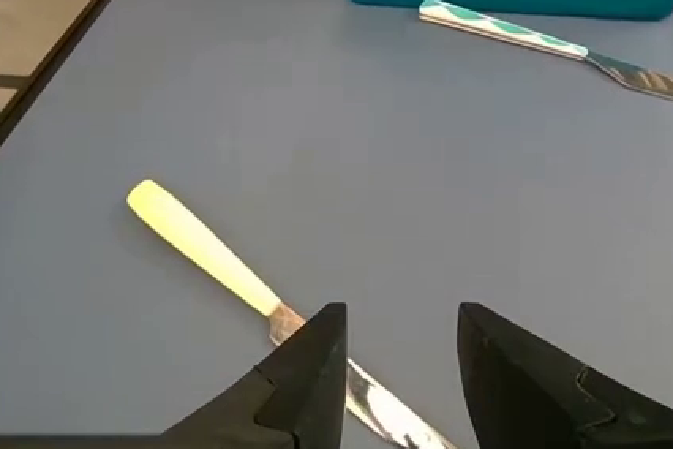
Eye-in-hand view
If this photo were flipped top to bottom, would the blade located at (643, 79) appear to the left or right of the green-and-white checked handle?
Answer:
right
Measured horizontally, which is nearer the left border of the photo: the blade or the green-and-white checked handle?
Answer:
the green-and-white checked handle
